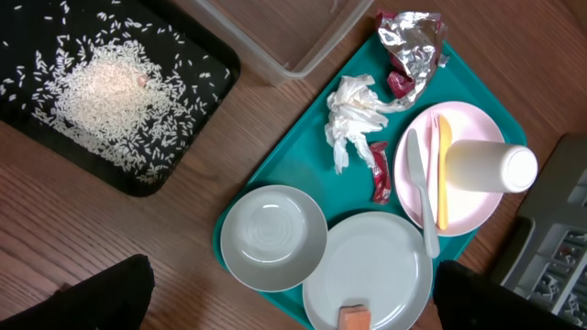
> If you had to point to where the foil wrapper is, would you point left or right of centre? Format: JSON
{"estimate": "right"}
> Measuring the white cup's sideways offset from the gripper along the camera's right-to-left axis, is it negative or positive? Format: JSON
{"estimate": "negative"}
